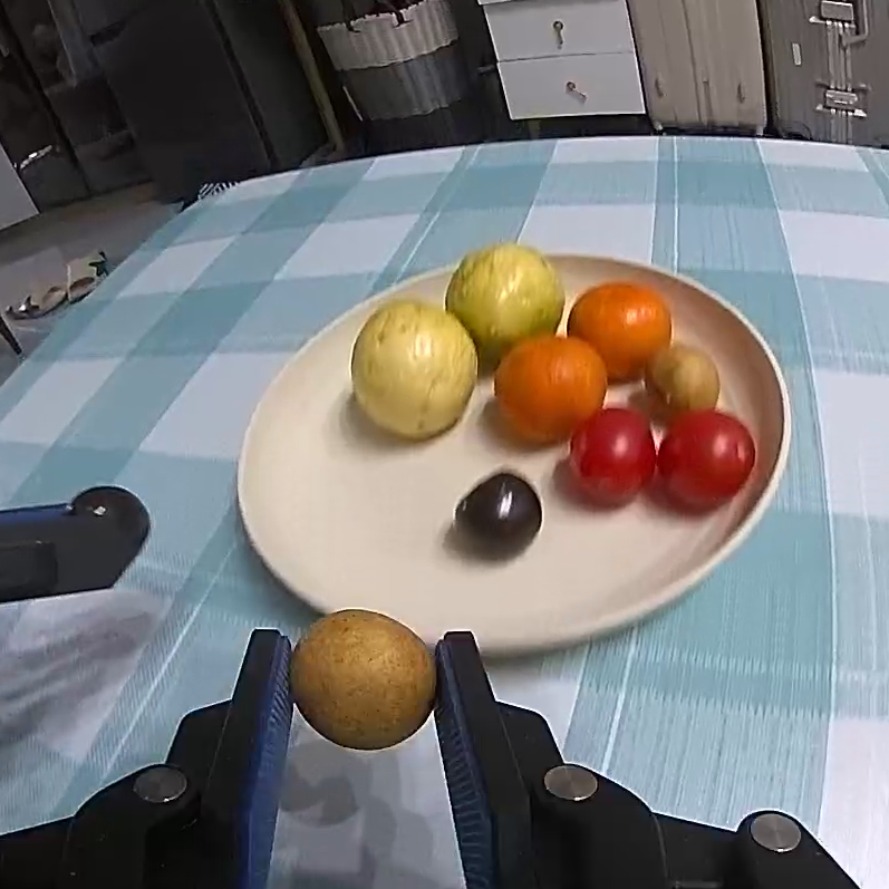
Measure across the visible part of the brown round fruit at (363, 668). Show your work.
Actual size ≈ 2.5 cm
Opposite edges: (363, 610), (363, 751)
Apparent size = 751 - 610 = 141 px
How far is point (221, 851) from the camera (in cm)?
6.9
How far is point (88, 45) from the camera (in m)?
1.678
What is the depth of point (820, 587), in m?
0.171
